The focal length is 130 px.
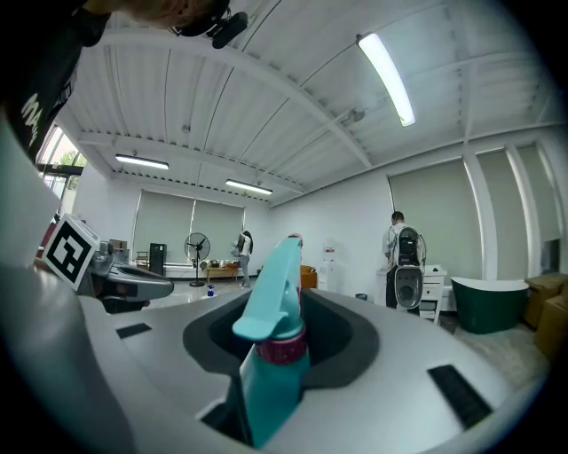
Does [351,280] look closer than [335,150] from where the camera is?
No

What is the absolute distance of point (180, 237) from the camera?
3371 mm

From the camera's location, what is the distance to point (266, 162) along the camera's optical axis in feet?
8.766

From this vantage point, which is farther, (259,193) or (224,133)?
(259,193)

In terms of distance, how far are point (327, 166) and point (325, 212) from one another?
3.681 ft

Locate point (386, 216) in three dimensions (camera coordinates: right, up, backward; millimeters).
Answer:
(1913, 156, -2177)

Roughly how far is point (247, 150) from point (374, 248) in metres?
3.058

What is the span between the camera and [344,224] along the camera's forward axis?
2.839m

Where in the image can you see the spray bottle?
(270,373)

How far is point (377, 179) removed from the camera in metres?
2.341

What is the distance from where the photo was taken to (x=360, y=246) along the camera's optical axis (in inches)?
98.78

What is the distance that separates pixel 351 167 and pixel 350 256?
192.4 centimetres

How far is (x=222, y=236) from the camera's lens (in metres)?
4.131

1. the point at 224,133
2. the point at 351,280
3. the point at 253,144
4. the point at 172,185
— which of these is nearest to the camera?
the point at 224,133

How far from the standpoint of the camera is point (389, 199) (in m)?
2.157

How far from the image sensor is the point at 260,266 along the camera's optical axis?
4.716m

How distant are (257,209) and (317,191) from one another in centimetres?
239.8

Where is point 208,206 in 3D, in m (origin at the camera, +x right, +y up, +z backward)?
(-2.486, 0.613, -3.978)
